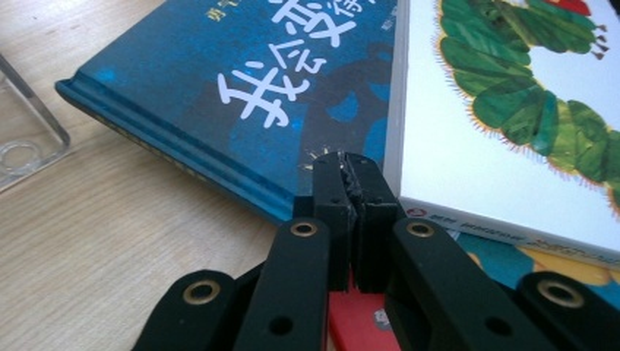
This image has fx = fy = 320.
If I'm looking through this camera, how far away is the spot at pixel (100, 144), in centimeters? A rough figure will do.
about 14 centimeters
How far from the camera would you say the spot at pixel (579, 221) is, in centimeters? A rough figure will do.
about 11 centimeters
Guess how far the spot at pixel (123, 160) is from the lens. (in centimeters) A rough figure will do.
about 14 centimeters
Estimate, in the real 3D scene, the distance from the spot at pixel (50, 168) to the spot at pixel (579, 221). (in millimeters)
about 202 millimeters
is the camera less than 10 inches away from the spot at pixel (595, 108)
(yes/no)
yes
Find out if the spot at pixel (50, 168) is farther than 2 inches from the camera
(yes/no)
yes
